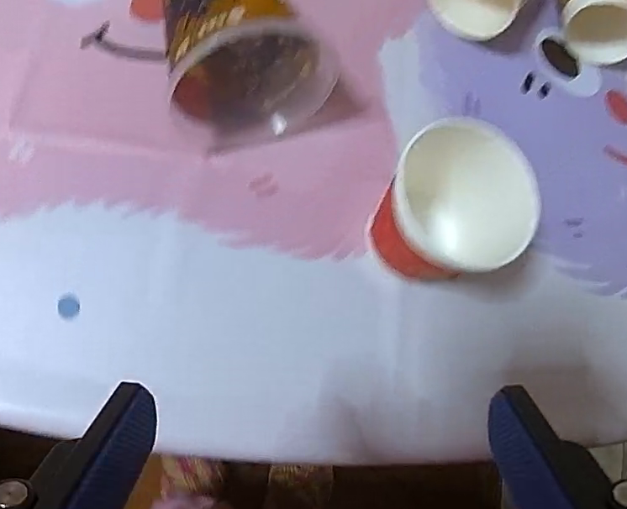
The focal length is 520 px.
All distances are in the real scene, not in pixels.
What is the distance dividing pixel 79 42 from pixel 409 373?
0.301 meters

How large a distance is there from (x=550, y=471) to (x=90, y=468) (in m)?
0.085

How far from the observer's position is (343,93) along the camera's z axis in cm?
33.0

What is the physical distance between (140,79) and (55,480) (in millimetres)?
280

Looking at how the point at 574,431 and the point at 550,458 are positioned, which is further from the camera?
the point at 574,431

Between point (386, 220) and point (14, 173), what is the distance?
220 mm

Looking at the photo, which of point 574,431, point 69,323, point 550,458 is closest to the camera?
point 550,458

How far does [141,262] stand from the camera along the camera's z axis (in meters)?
0.277

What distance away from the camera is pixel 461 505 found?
0.937 meters

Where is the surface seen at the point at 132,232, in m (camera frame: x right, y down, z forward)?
(-0.102, -0.012, 0.280)

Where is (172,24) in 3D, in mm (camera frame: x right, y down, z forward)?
(-77, -124, 254)

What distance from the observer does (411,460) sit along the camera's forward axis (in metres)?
0.281

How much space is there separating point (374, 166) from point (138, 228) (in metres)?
0.149

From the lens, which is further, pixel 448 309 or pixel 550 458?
pixel 448 309

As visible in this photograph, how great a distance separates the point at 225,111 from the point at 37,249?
0.461 feet

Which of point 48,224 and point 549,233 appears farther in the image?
point 549,233

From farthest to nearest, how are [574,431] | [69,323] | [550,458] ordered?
[574,431], [69,323], [550,458]

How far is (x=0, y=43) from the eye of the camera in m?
0.291

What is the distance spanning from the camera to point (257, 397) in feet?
0.892

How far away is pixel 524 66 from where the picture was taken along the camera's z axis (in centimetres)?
37.3

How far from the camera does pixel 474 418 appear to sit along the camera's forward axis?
0.293 m

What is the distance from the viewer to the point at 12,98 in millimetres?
283

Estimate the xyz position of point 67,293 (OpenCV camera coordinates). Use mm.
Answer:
(-136, 22, 264)
